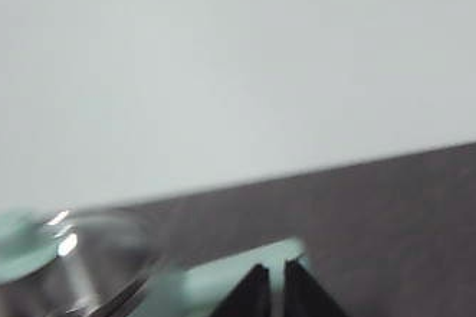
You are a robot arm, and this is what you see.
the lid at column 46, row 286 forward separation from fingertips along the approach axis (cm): 23
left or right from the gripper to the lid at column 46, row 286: left
